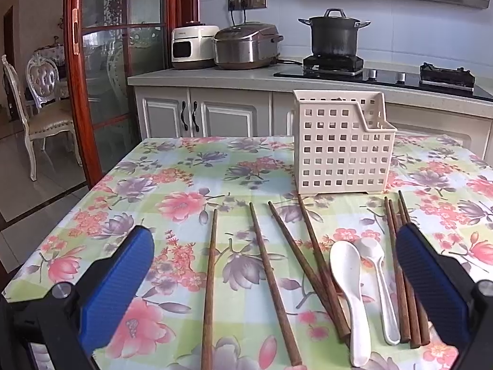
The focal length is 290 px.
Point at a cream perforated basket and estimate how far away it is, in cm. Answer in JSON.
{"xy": [343, 132], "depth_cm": 40.3}
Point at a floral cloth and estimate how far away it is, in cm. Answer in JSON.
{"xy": [170, 185], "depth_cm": 47.3}
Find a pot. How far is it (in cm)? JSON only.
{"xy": [333, 33], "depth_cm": 105.8}
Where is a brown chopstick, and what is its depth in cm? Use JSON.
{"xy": [293, 353], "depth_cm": 19.7}
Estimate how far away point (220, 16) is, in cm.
164.0
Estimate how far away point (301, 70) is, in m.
1.20
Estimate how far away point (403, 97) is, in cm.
80.6
